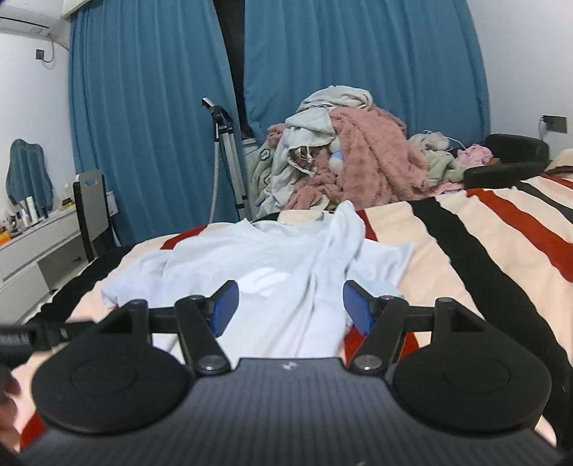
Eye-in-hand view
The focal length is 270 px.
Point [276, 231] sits 21.6 inches from the camera.
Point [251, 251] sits 19.6 inches from the camera.
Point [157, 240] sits 25.8 inches from the camera.
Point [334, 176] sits 45.1 inches from the camera.
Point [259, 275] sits 16.8 inches from the camera.
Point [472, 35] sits 47.7 inches from the camera.
